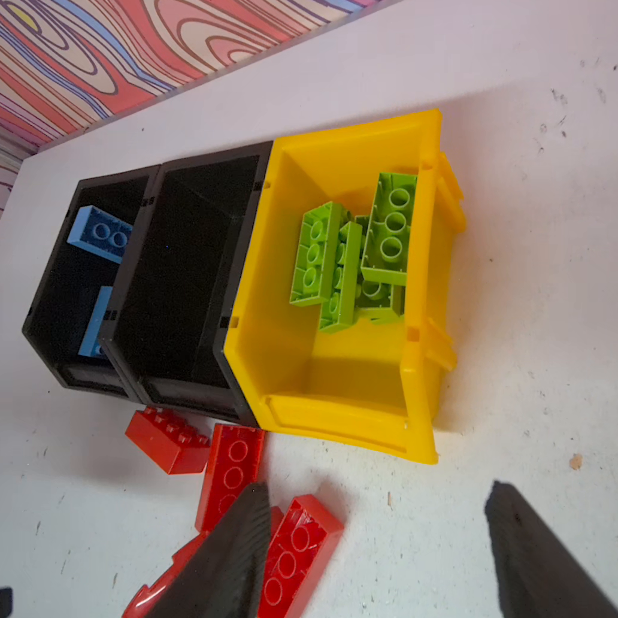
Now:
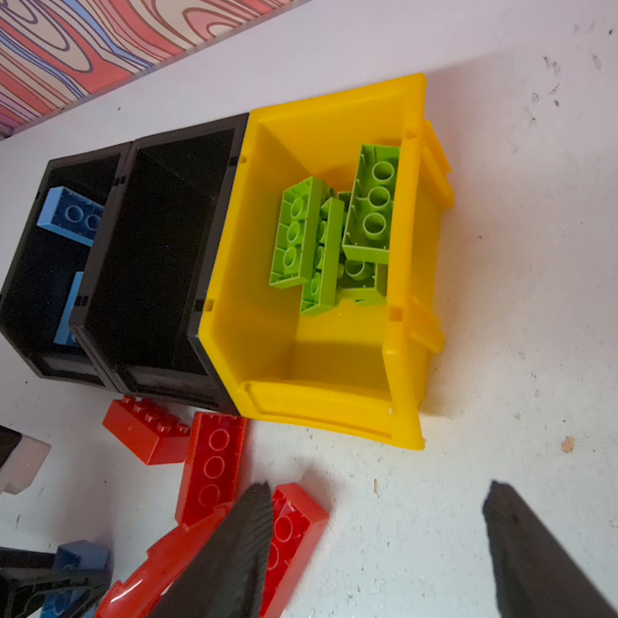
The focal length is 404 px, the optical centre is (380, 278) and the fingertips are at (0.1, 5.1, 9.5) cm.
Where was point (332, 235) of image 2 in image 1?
[350, 257]
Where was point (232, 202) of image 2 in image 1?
[256, 224]
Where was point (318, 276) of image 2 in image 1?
[336, 295]
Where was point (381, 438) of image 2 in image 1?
[396, 451]
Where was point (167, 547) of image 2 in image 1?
[189, 554]
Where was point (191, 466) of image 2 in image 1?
[211, 476]
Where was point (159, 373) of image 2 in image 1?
[182, 386]
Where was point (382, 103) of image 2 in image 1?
[399, 135]
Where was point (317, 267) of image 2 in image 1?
[336, 287]
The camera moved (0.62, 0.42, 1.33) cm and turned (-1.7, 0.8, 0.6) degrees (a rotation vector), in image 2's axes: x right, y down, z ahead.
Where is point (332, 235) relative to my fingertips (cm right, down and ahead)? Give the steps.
Same point in image 1: (350, 257)
Lens distortion: small
Corrected for the turn = (350, 257) rotated by (1.7, -0.8, -0.6) degrees = (344, 245)
Disparity in x = 344 − 332 = 12 px
Pixels from centre = 344 − 380 = -36 px
Depth = (focal length × move right − pixels from centre × move ahead) ÷ disparity = (404 × 0.62 − (-36) × 1.33) ÷ 12 = (250.48 − (-47.88)) ÷ 12 = 298.36 ÷ 12 = 24.9 cm
Right of the camera ≈ -3.0 cm
Down from the camera ≈ -2.4 cm
Offset = (right, down, depth) − fingertips = (-3.0, -2.4, 24.9) − (0.1, 5.1, 9.5) = (-3.1, -7.5, 15.4) cm
Is that point where the fingertips would close? no
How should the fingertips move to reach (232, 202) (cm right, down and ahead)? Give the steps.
Same point in image 1: (256, 224)
Lens distortion: small
Corrected for the turn = (256, 224) rotated by (1.7, -0.8, -0.6) degrees = (249, 213)
Disparity in x = 249 − 232 = 17 px
Pixels from centre = 249 − 380 = -131 px
Depth = (focal length × move right − pixels from centre × move ahead) ÷ disparity = (404 × 0.62 − (-131) × 1.33) ÷ 17 = (250.48 − (-174.23)) ÷ 17 = 424.71 ÷ 17 = 25.0 cm
Right of the camera ≈ -9.1 cm
Down from the camera ≈ -4.4 cm
Offset = (right, down, depth) − fingertips = (-9.1, -4.4, 25.0) − (0.1, 5.1, 9.5) = (-9.2, -9.5, 15.5) cm
Is that point where the fingertips would close? no
